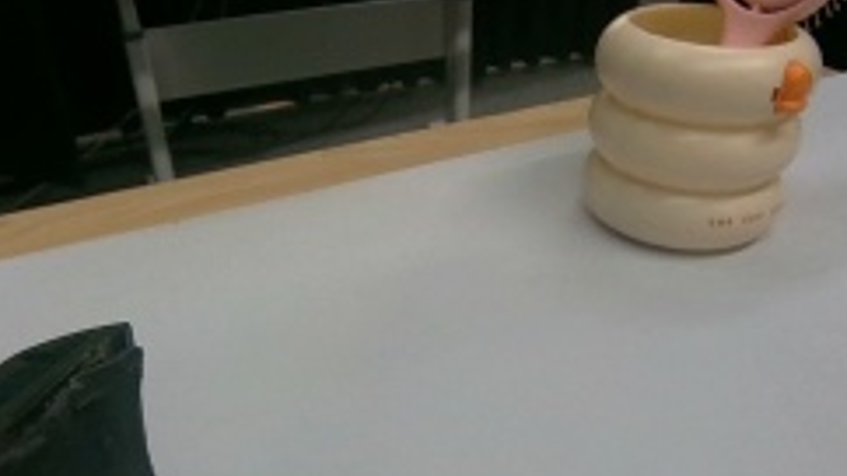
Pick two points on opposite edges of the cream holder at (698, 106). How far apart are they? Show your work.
Real size ≈ 9.4 cm
Opposite edges: (594, 102), (791, 153)
Apparent size = √((791 − 594)² + (153 − 102)²) = 203 px
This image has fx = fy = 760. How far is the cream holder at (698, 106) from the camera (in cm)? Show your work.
Distance from the camera = focal length × real size / apparent size = 760 × 9.4 / 203 = 35.2 cm
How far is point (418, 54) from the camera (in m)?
1.87
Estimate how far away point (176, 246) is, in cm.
38.1
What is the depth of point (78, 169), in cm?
159.5
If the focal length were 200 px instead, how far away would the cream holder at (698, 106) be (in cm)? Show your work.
Distance from the camera = focal length × real size / apparent size = 200 × 9.4 / 203 = 9.3 cm
